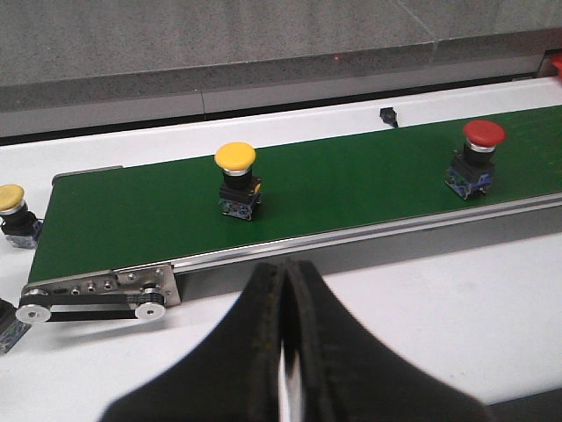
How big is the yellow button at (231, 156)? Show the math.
True size ~ 3.7 cm
Opposite edges: (214, 156), (255, 156)
Size in the image = 255 - 214 = 41 px
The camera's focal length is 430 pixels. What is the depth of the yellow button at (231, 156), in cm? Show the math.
Depth = focal length * true size / size in the image = 430 * 3.7 / 41 = 38.8 cm
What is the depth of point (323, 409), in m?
0.064
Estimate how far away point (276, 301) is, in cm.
9.5
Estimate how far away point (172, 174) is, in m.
0.493
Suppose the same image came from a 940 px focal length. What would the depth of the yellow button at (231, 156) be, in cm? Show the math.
Depth = focal length * true size / size in the image = 940 * 3.7 / 41 = 84.8 cm
